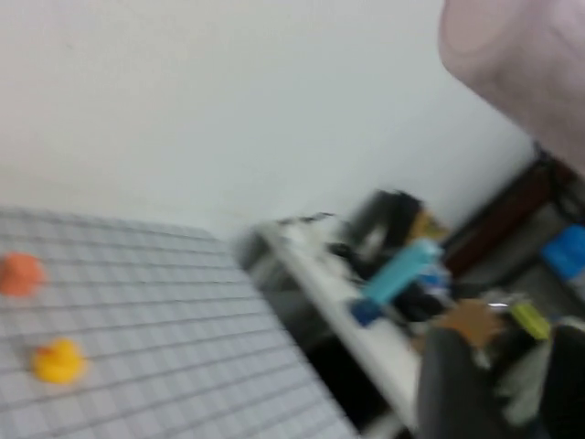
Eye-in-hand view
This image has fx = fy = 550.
Assess if the surface at (292, 174) is at a larger distance from the camera than the surface at (224, 45). Reply YES or NO. YES
Assess if the surface at (24, 221) is at a larger distance from the camera than the surface at (524, 284). Reply YES or NO. NO
Assess if the surface at (168, 96) is at a larger distance from the camera than the surface at (81, 18). Reply YES or NO. YES
Is it more than 100cm from the camera to the surface at (107, 424)? Reply YES or NO. NO
The surface at (107, 424) to the surface at (24, 221), how far? 31.2cm
